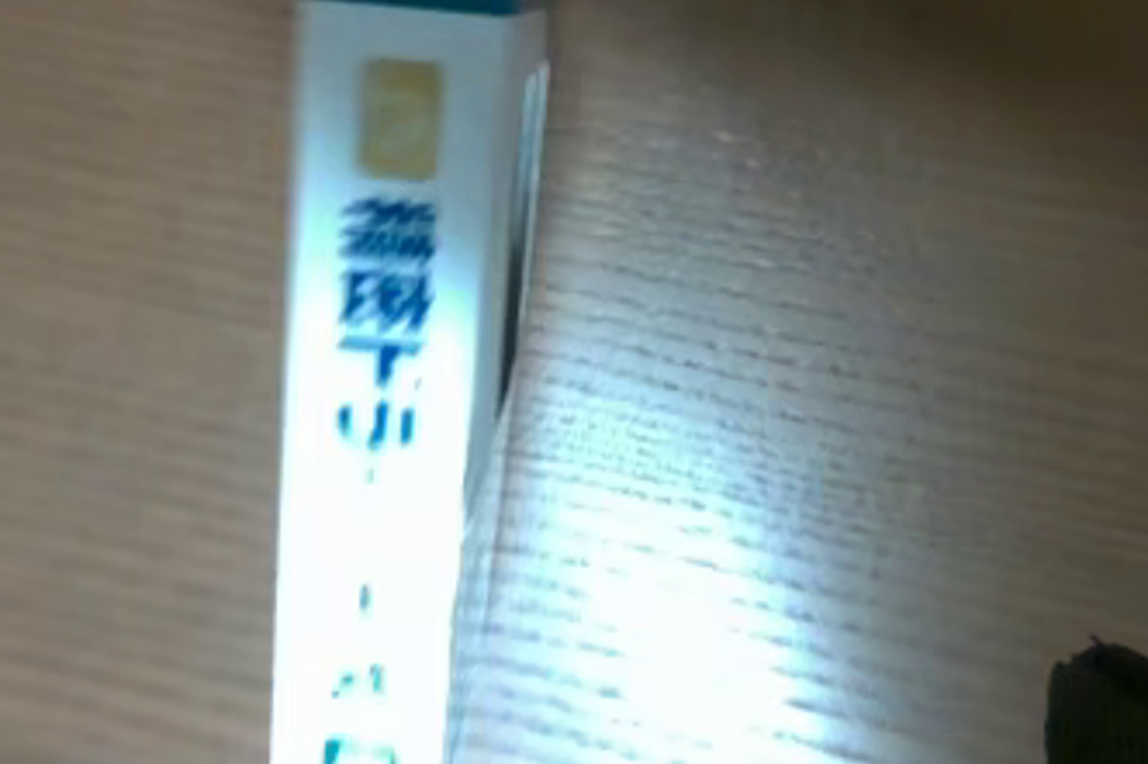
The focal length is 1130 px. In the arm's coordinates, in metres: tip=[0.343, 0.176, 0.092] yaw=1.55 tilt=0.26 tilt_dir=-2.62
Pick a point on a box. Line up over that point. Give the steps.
Box: pixel (416, 84)
Where the gripper would land: (573, 365)
Gap right in the image ≈ -0.011 m
Gap up in the image ≈ 0.050 m
Image right, in the arm's axes = (cos(yaw), sin(yaw)) = (cos(1.55), sin(1.55)) = (0.021, 1.000)
Image up, in the arm's axes = (-sin(yaw), cos(yaw)) = (-1.000, 0.021)
Move = gap right × image right + gap up × image up = -0.011 × (0.021, 1.000) + 0.050 × (-1.000, 0.021) = (-0.050, -0.010) m
Target = tip + move = (0.343, 0.176) + (-0.050, -0.010) = (0.293, 0.166) m
Distance to move = √((-0.050)² + (-0.010)²) = 0.051 m
Already lined up (within 0.02 m)? 0.051 ≥ 0.02, so no
